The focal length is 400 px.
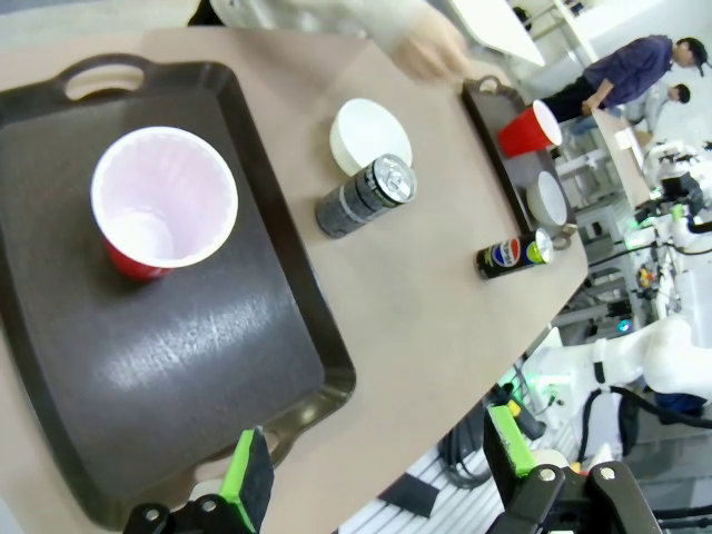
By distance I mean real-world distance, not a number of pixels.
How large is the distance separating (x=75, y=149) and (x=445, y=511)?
0.772 meters

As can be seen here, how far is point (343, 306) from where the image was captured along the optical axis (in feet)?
1.441

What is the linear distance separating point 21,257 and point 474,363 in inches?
22.04

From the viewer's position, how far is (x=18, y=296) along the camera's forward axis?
240 mm

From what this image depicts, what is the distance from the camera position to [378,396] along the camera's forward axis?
17.29 inches

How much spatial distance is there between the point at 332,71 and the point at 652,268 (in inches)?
97.72

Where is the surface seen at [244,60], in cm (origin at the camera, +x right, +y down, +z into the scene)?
(-13.7, -26.2, 43.7)

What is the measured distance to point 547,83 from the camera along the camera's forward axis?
301.2 cm

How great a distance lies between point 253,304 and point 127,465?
0.188m

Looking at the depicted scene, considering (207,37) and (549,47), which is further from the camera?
(549,47)

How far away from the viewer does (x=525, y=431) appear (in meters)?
0.800

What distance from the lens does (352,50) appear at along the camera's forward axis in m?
0.569

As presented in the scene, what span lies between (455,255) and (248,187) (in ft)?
1.075

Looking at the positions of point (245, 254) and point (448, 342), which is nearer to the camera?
point (245, 254)

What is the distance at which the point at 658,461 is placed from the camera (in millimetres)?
2544

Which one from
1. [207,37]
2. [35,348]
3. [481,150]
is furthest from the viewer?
[481,150]

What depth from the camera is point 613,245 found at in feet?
6.979

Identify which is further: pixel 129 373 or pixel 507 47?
pixel 507 47

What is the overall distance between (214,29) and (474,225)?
49.0 cm

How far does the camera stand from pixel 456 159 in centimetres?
66.3

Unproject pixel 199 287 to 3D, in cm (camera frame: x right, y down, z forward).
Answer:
(-13.9, 1.3, 34.3)

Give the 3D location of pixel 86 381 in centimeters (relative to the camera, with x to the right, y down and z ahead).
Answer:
(-21.2, 8.5, 26.1)

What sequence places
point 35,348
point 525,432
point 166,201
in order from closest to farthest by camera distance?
point 35,348 < point 166,201 < point 525,432
